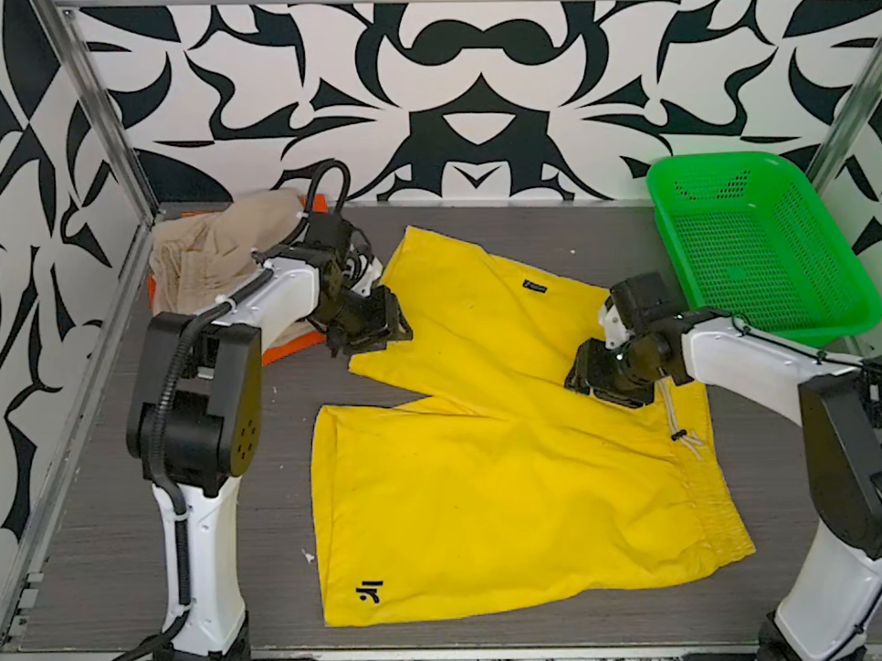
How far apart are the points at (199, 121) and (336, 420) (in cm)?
56.0
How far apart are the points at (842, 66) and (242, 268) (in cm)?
98.6
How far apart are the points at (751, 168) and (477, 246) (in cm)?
50.1
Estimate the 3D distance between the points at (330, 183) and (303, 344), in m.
0.360
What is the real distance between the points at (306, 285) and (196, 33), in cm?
51.9
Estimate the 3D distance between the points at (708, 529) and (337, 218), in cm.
60.1
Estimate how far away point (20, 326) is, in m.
0.926
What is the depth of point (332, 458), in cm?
92.8
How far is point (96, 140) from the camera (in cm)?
112.8
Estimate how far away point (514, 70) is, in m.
1.092
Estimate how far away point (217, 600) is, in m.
0.632
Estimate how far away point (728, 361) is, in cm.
65.4
